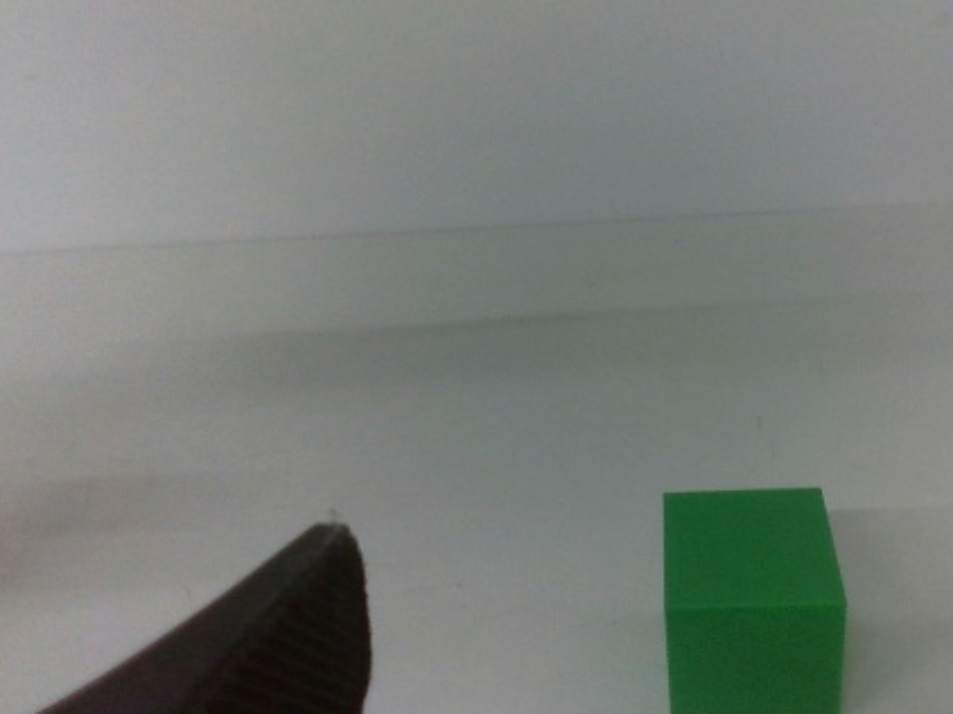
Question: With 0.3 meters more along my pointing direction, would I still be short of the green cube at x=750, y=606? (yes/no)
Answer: no

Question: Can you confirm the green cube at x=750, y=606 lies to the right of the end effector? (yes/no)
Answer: yes

